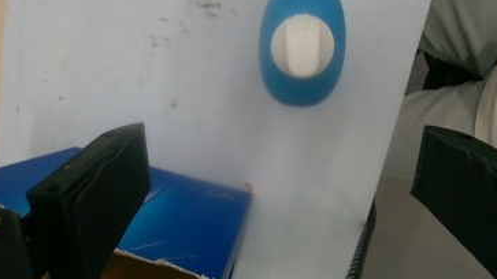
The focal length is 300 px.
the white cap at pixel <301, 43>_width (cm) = 3
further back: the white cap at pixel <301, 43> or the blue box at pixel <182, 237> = blue box
